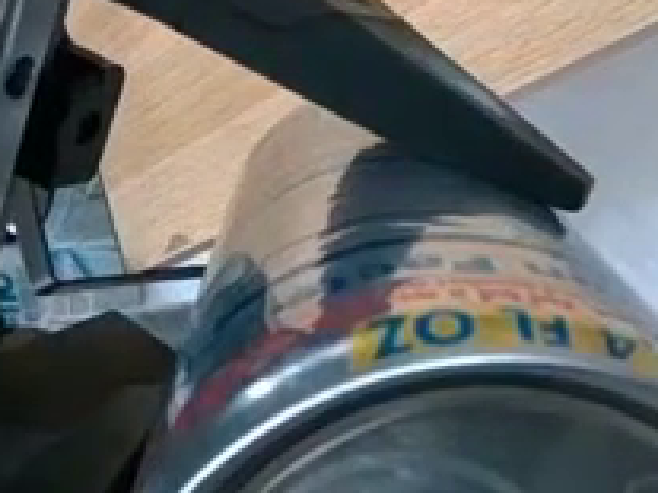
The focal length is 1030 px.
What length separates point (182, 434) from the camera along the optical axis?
0.072 metres

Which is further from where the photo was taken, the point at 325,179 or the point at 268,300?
the point at 325,179

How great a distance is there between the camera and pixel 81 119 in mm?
168

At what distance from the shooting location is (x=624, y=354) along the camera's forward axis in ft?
0.227

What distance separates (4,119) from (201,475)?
97 millimetres

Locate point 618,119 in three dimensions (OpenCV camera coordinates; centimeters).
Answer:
(10.6, -4.6, 37.5)

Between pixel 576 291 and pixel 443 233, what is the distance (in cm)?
1.6

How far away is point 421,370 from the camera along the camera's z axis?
0.220 ft

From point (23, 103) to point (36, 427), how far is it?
0.047 meters

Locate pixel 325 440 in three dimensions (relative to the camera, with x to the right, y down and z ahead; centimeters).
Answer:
(0.0, 1.3, 6.8)

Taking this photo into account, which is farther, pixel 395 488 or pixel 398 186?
pixel 398 186

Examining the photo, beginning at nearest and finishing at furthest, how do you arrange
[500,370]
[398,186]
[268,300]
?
[500,370] < [268,300] < [398,186]

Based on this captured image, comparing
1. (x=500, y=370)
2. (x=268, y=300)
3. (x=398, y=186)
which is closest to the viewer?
(x=500, y=370)

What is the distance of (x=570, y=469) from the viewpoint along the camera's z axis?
2.73 inches

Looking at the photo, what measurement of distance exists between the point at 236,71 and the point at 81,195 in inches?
2.99

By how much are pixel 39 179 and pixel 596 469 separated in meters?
0.119

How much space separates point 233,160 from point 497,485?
0.227 meters

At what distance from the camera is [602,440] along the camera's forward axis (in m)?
0.069

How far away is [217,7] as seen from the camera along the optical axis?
0.393 feet

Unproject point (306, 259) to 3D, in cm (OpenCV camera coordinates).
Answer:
(-0.2, 0.1, 9.4)

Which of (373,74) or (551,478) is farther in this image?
(373,74)

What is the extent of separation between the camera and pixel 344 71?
120 millimetres

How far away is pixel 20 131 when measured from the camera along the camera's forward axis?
0.152 meters
